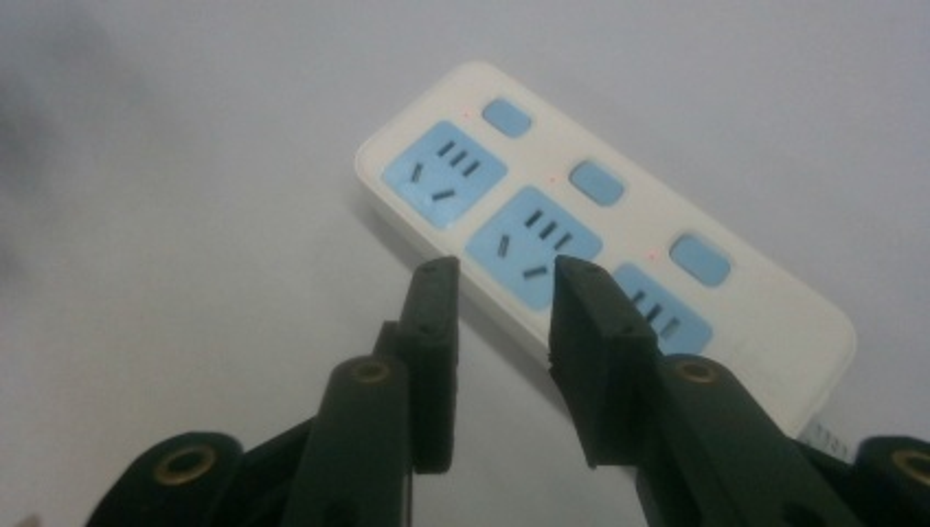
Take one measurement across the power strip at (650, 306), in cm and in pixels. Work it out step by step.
Real size ≈ 16.5 cm
Endpoints: (392, 123), (807, 418)
Apparent size = √((807 - 392)² + (418 - 123)²) = 509 px
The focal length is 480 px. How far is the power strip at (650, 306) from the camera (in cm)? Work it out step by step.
Distance = focal length · real size / apparent size = 480 · 16.5 / 509 = 15.6 cm
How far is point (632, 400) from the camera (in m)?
0.075
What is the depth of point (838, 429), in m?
0.158
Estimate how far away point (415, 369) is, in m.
0.074
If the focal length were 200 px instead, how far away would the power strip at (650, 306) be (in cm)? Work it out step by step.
Distance = focal length · real size / apparent size = 200 · 16.5 / 509 = 6.5 cm
